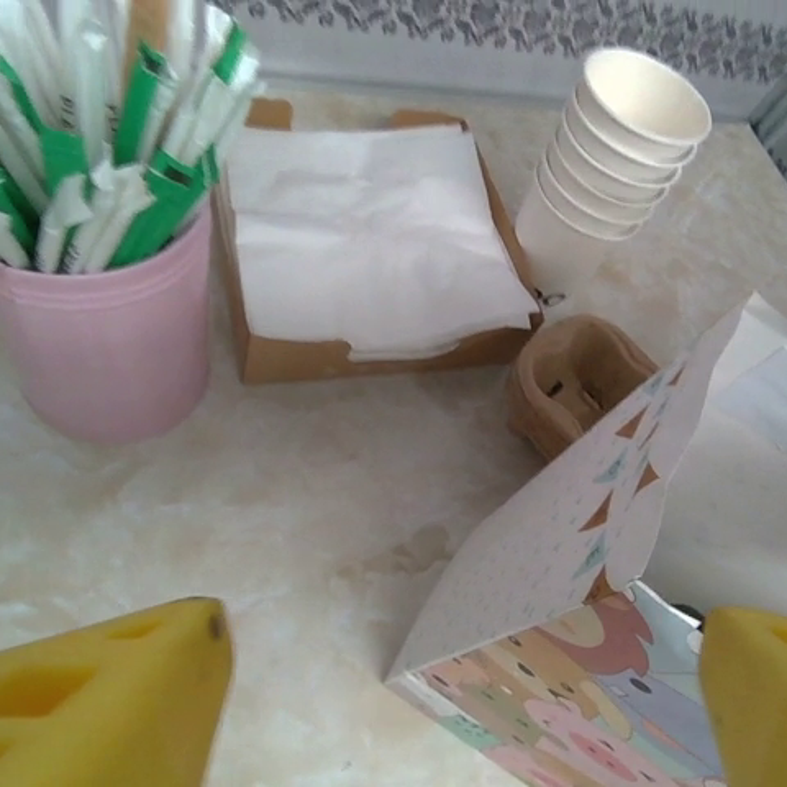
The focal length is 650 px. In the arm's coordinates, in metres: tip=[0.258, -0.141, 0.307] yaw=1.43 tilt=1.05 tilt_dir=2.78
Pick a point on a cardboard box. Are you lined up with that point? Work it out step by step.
Cardboard box: pixel (266, 359)
Where the gripper would land if lowered straight down: (259, 747)
Gap right in the picture ≈ -0.035 m
Gap up in the picture ≈ 0.211 m
Picture right, in the arm's axes = (cos(yaw), sin(yaw)) = (cos(1.43), sin(1.43)) = (0.140, 0.990)
Picture up, in the arm's axes = (-sin(yaw), cos(yaw)) = (-0.990, 0.140)
Move = gap right * picture right + gap up * picture up = -0.035 * (0.140, 0.990) + 0.211 * (-0.990, 0.140) = (-0.214, -0.005) m
Goal = tip + move = (0.258, -0.141) + (-0.214, -0.005) = (0.044, -0.146) m
Length of the move = sqrt((-0.214)^2 + (-0.005)^2) = 0.214 m
Lined up (within 0.02 m)? 0.214 >= 0.02, so no
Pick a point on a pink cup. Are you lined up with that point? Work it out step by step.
Pink cup: pixel (109, 351)
Where the gripper would land if lowered straight down: (259, 747)
Gap right in the picture ≈ -0.106 m
Gap up in the picture ≈ 0.156 m
Picture right, in the arm's axes = (cos(yaw), sin(yaw)) = (cos(1.43), sin(1.43)) = (0.140, 0.990)
Picture up, in the arm's axes = (-sin(yaw), cos(yaw)) = (-0.990, 0.140)
Move = gap right * picture right + gap up * picture up = -0.106 * (0.140, 0.990) + 0.156 * (-0.990, 0.140) = (-0.169, -0.083) m
Goal = tip + move = (0.258, -0.141) + (-0.169, -0.083) = (0.089, -0.224) m
Length of the move = sqrt((-0.169)^2 + (-0.083)^2) = 0.188 m
Lined up (within 0.02 m)? 0.188 >= 0.02, so no
